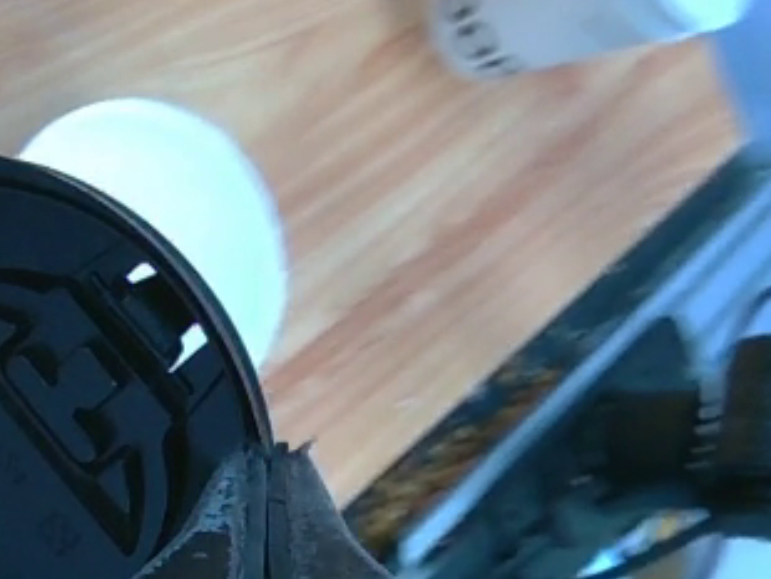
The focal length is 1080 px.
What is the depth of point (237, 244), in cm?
31.5
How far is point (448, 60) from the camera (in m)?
0.54
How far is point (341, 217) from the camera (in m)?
0.49
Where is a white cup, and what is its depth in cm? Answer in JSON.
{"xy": [130, 145], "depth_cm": 29.7}
